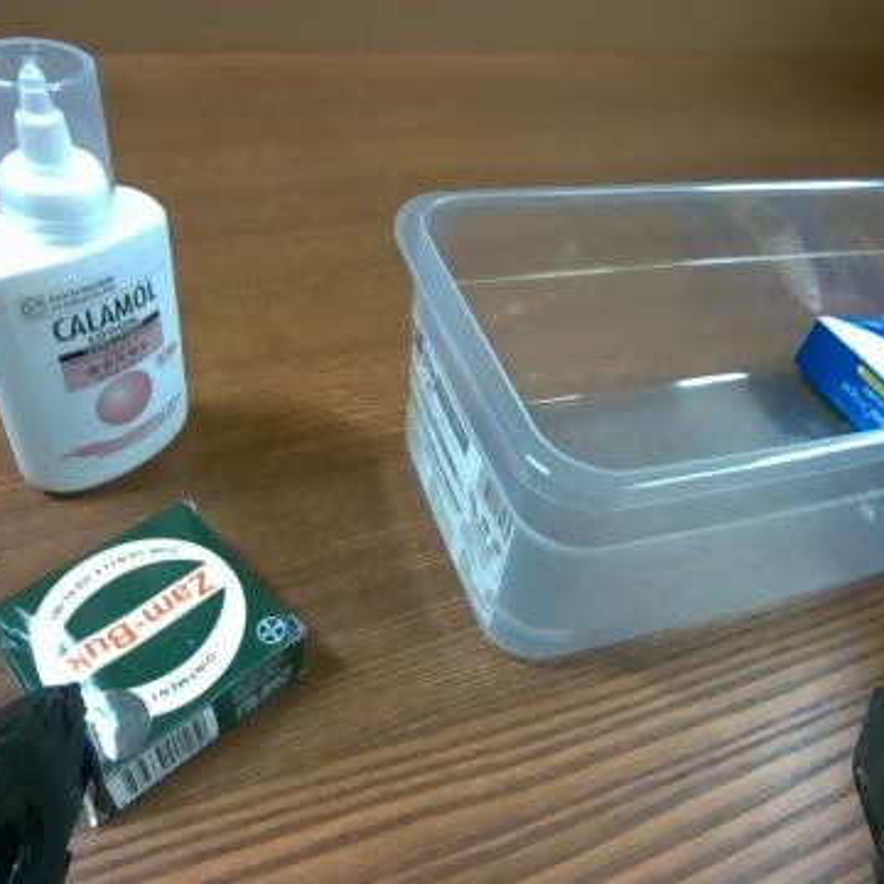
If you slide a card upward over the picture from the bottom, which of the green pack or the white bottle at column 65, row 281 disappears later? The white bottle
Should a stitched panorama frame go on the right or left edge to reveal more space on the green pack's side of the gripper? Left
Hit the container at column 659, row 489 from its left side, as seen in the image: would it move toward the picture's middle? No
With the gripper at the image centre, which of its sides is more likely to bump the green pack, right or left? Left
